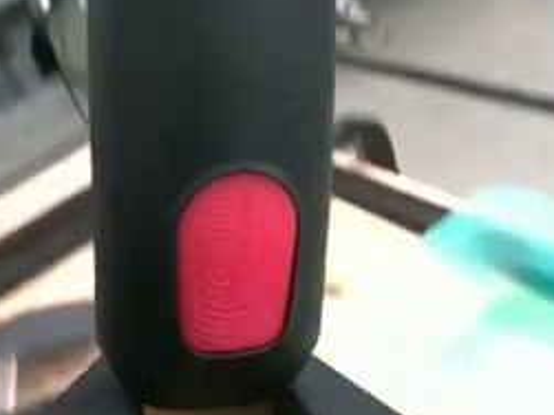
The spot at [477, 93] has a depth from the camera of 220 centimeters.
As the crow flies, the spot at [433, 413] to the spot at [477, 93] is 190 centimeters.
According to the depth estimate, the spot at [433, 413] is 40 centimeters from the camera.
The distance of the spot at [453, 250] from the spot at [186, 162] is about 36 centimeters.
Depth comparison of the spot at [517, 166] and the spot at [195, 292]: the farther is the spot at [517, 166].
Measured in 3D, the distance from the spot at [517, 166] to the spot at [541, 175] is 7 centimeters.
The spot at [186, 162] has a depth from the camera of 7 centimeters.
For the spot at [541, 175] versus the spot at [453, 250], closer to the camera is the spot at [453, 250].
